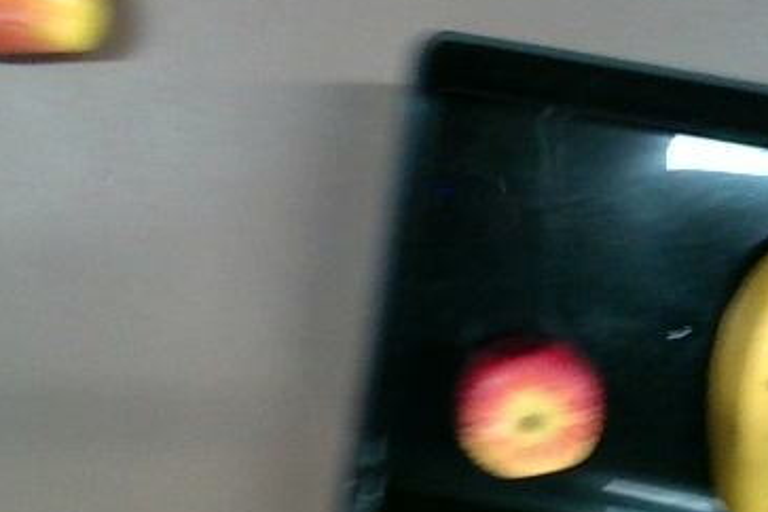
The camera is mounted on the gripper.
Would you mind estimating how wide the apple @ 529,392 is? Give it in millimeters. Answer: It measures about 70mm.
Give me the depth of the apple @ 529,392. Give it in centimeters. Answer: Somewhere near 38.8cm.
